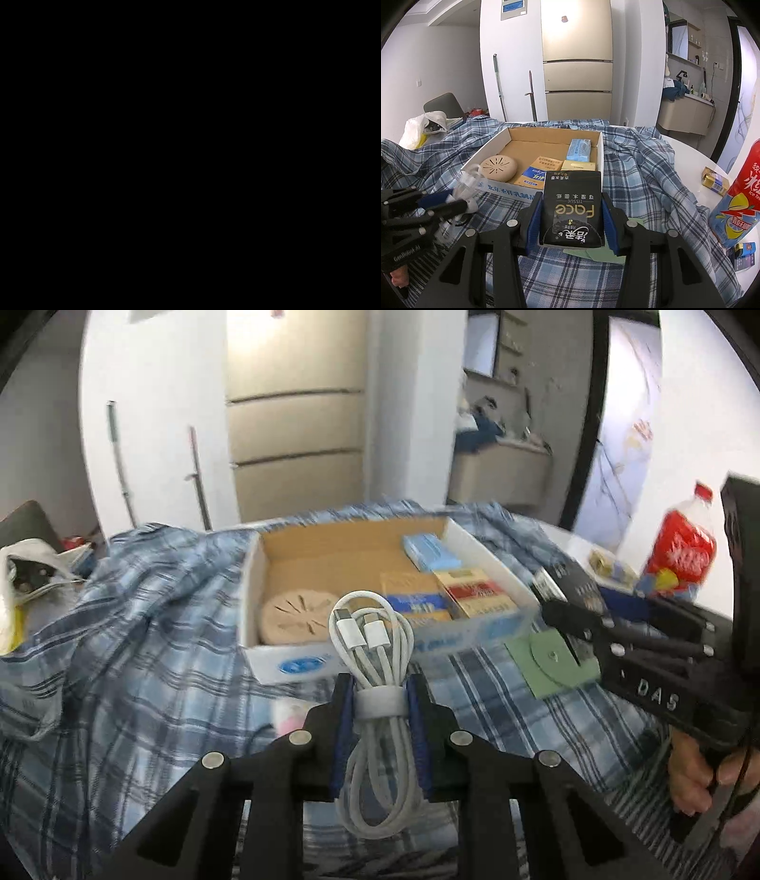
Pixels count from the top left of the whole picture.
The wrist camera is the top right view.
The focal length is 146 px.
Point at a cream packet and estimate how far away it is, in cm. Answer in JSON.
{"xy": [579, 164], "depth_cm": 24.5}
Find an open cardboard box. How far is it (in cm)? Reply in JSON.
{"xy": [499, 189], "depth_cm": 20.3}
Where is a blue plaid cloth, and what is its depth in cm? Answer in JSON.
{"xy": [637, 175], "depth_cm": 24.2}
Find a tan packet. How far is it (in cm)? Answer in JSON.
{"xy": [548, 163], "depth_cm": 25.7}
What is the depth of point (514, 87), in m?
1.48
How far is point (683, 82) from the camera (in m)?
1.17
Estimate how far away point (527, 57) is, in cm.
126.0
